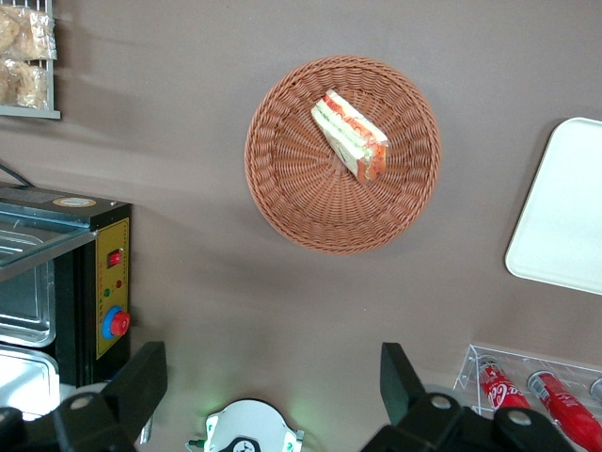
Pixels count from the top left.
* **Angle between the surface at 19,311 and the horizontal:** 4°
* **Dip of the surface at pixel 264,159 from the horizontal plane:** 52°
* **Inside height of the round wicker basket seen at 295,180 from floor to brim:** 44 mm
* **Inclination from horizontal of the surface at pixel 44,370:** 1°
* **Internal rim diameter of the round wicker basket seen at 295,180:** 277 mm
